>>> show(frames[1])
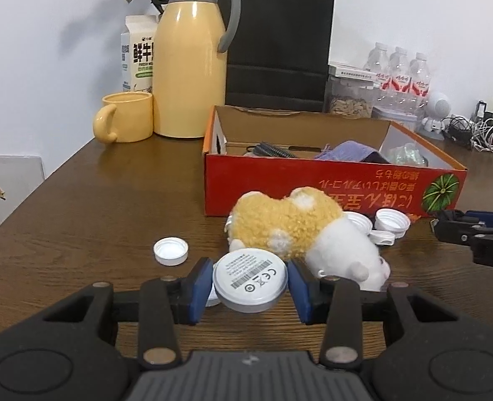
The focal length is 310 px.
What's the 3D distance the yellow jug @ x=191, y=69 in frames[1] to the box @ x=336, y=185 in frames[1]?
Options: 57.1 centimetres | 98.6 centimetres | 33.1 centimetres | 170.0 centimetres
33.1 centimetres
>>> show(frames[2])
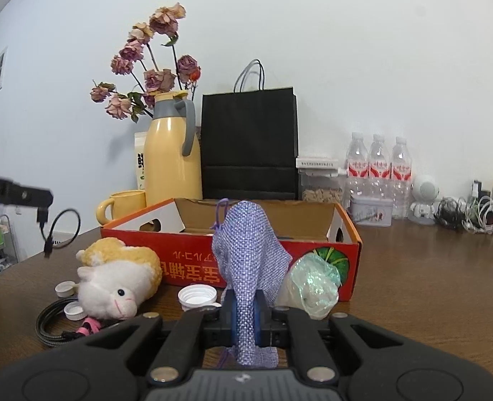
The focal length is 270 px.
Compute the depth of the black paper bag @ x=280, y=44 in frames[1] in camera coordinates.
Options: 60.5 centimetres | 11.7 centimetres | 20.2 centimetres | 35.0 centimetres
60.5 centimetres
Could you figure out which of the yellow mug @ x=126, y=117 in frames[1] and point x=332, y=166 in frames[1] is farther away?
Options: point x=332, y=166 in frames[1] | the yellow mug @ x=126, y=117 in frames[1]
the yellow mug @ x=126, y=117 in frames[1]
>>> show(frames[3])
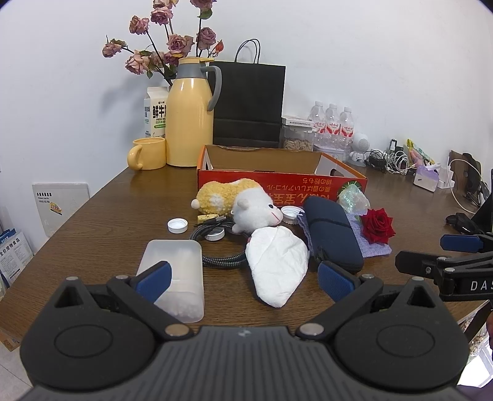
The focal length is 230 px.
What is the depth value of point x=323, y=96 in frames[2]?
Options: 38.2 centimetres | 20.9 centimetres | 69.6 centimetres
69.6 centimetres
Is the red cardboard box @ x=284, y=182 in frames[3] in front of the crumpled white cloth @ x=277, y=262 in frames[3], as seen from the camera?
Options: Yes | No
No
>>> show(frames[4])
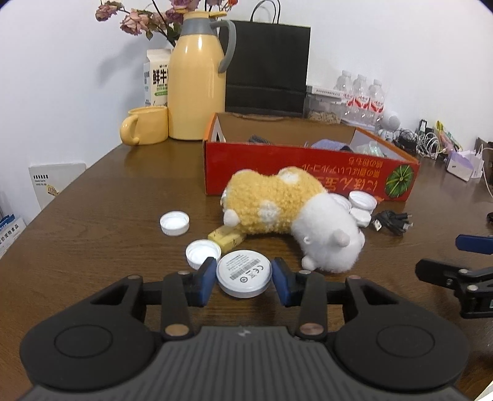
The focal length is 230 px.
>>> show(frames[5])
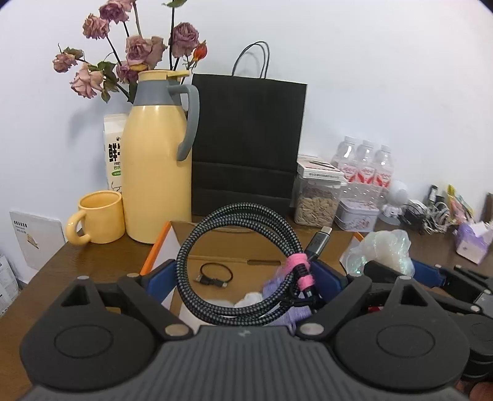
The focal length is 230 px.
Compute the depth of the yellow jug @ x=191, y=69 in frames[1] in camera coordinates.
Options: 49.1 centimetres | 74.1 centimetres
49.1 centimetres
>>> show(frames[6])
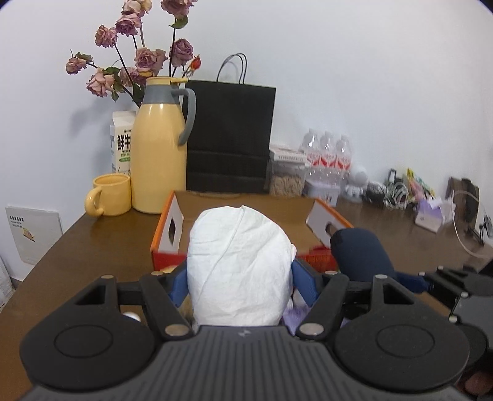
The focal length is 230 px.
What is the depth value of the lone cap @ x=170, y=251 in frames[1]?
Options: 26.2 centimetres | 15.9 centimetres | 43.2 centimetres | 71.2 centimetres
26.2 centimetres
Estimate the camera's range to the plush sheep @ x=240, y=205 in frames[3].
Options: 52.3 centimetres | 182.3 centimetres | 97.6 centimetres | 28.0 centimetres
28.0 centimetres
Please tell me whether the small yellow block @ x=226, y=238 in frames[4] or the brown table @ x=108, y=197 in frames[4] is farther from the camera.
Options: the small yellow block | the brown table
the brown table
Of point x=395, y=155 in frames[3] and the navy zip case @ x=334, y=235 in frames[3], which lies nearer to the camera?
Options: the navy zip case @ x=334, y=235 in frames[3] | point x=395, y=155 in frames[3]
the navy zip case @ x=334, y=235 in frames[3]
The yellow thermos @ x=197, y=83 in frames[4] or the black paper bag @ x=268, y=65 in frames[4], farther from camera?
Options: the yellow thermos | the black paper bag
the black paper bag
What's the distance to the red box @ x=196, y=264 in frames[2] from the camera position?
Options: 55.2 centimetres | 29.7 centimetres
29.7 centimetres
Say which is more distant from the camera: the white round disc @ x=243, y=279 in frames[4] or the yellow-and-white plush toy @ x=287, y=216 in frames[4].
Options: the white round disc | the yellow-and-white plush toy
the yellow-and-white plush toy
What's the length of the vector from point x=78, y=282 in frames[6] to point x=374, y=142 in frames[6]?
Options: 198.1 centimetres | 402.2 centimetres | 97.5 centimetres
97.5 centimetres
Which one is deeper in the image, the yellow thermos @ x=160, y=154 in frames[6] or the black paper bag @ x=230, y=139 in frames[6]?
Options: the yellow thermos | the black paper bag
the black paper bag
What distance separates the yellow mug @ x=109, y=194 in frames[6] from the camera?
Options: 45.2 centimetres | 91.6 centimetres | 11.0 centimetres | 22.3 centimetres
45.2 centimetres
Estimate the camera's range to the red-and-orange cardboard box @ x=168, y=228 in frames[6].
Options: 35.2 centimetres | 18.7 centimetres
35.2 centimetres
